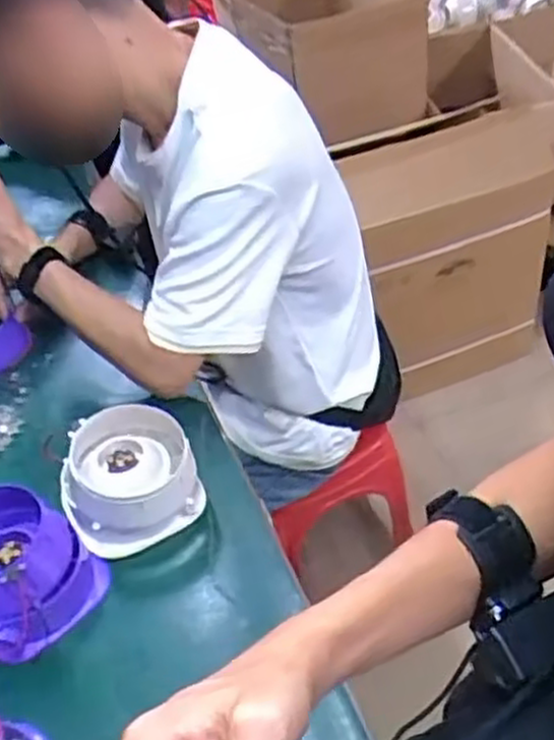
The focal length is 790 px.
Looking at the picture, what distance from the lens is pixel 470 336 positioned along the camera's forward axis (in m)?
1.80

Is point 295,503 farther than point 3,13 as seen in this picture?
Yes

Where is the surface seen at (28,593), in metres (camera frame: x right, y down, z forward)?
(-0.226, 0.204, 0.722)

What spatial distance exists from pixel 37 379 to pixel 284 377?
0.31 metres

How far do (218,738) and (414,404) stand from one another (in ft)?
5.25

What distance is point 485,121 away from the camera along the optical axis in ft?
5.38

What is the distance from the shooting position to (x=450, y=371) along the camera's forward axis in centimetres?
186.4

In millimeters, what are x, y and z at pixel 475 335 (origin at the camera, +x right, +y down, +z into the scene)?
(456, -79, 1798)

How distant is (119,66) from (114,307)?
0.910ft

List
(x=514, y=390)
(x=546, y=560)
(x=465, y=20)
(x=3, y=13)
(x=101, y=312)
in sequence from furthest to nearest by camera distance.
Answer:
(x=465, y=20)
(x=514, y=390)
(x=101, y=312)
(x=3, y=13)
(x=546, y=560)

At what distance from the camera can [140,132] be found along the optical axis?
0.94 metres

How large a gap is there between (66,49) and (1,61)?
0.07m

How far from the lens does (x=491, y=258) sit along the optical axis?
5.510 feet

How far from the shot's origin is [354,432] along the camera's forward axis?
3.781ft

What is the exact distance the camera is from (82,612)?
0.77 m

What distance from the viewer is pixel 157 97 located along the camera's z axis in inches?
40.46

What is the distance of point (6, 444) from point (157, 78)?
18.52 inches

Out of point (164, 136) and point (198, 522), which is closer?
point (198, 522)

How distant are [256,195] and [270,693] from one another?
60.6 cm

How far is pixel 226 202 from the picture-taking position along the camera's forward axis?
0.83 meters

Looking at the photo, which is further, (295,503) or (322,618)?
(295,503)

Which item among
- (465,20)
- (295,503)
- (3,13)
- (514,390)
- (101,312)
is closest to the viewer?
(3,13)

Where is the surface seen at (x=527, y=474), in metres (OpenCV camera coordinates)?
(0.138, 0.058, 0.424)
